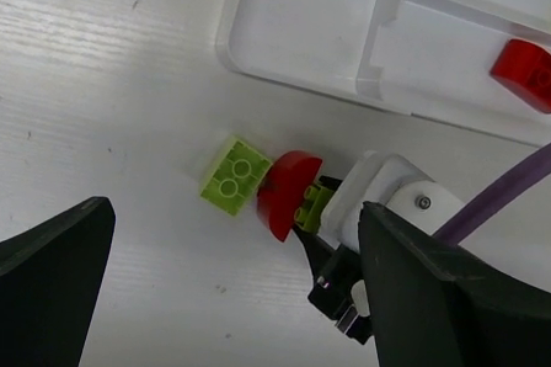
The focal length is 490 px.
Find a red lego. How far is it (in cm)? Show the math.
Location: (529, 72)
Edge pixels: (518, 95), (546, 52)
Span in the image = sqrt((546 - 518)**2 + (95 - 52)**2) = 51 px
Real span ~ 3.7 cm
Depth = focal length * real span / span in the image = 490 * 3.7 / 51 = 35.5 cm
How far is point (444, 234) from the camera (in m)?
0.186
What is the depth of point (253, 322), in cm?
37.5
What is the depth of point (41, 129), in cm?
31.5
